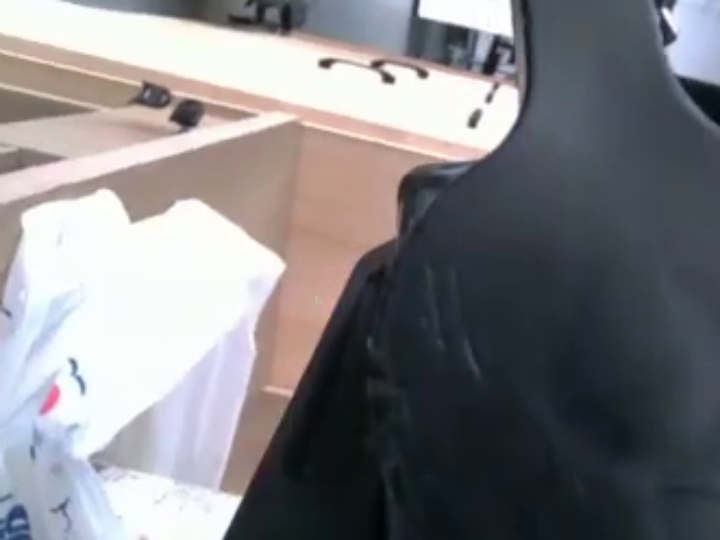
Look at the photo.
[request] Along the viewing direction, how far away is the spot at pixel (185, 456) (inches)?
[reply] 19.1
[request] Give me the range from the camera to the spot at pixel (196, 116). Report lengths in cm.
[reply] 62.2
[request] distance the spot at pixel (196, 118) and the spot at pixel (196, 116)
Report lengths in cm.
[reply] 0.2
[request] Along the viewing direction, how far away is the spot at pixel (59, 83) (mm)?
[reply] 820
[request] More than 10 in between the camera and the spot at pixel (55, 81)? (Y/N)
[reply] Y
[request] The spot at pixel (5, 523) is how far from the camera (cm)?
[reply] 34.1
